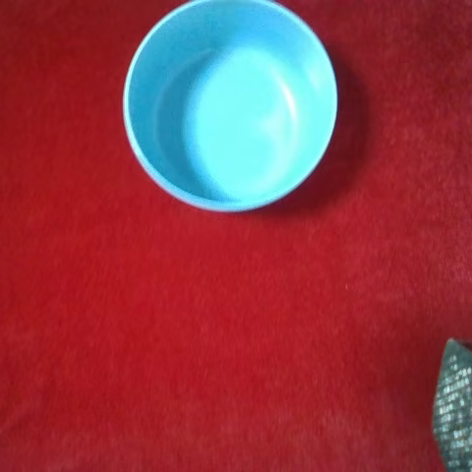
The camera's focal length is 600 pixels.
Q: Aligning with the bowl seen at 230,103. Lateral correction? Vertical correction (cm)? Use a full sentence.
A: Aligning the claw with the bowl seen at 230,103 in the gripper's own frame takes 3.2 centimetres to the right and 0.6 centimetres up.
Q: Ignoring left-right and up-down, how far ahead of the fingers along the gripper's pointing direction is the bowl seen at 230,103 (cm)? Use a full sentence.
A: Depth-wise, along the approach, the bowl seen at 230,103 lies in front of the fingers by 27.9 centimetres.
